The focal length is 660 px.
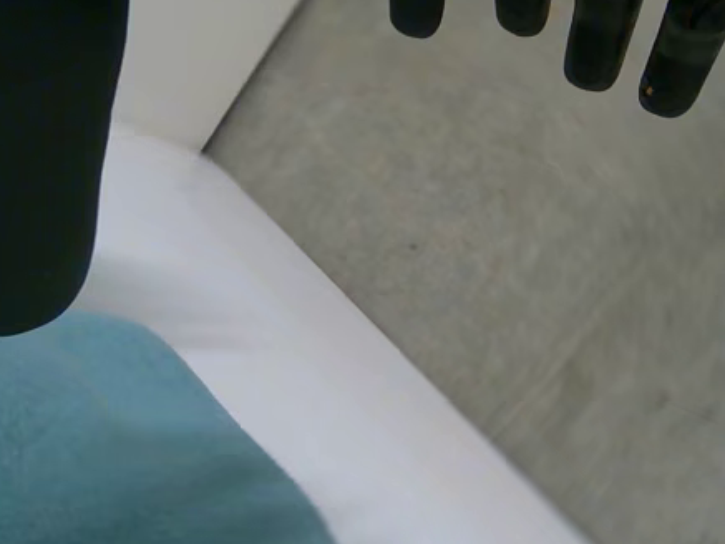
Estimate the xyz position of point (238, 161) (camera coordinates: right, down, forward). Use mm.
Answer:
(-173, -154, 922)

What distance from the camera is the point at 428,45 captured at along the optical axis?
2.557ft

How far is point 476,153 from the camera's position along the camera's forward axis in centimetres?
73.0

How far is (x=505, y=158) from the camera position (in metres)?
0.71

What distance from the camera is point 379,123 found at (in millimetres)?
805

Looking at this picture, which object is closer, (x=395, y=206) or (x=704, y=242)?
(x=704, y=242)

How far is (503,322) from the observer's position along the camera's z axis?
68.9cm

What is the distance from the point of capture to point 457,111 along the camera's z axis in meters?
0.75

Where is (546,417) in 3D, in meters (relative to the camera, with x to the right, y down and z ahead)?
(0.186, 0.146, 0.652)

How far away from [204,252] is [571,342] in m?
0.37

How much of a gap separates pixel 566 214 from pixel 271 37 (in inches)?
18.83

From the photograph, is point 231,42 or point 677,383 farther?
point 231,42

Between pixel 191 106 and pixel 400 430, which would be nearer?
pixel 400 430

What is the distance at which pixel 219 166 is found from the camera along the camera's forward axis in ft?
3.08

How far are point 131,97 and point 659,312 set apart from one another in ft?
2.14

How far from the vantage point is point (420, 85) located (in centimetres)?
78.0

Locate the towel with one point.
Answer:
(53,519)

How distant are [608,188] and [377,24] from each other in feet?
1.21
